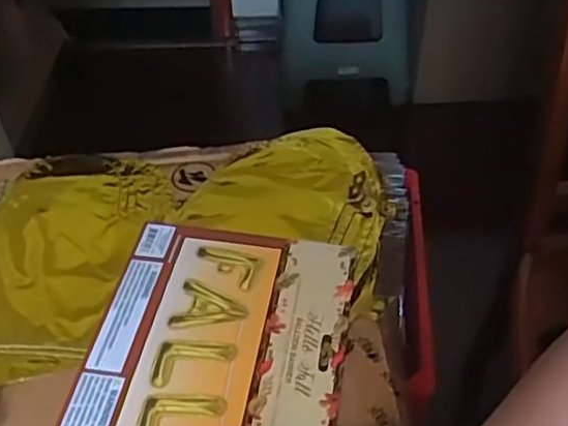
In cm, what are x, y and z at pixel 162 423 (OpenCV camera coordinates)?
(-7.2, 12.6, 40.4)

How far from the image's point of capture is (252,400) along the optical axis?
0.412 m

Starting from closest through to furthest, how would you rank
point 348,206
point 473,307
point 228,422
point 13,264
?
point 228,422, point 13,264, point 348,206, point 473,307

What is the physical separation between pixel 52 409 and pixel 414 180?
0.657 meters

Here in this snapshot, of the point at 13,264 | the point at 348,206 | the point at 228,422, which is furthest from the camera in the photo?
the point at 348,206

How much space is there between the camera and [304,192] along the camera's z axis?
1.799 ft

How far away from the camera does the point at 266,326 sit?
0.450 meters

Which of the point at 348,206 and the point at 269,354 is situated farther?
the point at 348,206

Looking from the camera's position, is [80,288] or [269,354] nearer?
[269,354]

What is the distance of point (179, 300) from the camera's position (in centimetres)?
46.9

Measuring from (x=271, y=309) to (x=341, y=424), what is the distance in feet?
0.315

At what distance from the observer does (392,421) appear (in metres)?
0.407

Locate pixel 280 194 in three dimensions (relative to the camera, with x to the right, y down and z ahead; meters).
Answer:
(-0.002, -0.015, 0.547)

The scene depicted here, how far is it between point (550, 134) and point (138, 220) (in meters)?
0.916

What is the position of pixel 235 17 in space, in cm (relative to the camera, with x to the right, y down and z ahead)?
(-17.9, -73.3, 248.0)

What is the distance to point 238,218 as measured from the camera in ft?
1.761

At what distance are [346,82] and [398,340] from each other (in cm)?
141.8

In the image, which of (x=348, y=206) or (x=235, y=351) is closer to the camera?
(x=235, y=351)

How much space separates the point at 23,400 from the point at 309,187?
265 mm

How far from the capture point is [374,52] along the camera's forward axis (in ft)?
6.840

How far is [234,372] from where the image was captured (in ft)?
1.397

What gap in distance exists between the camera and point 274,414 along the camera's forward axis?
16.02 inches

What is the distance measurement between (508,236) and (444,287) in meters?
0.221
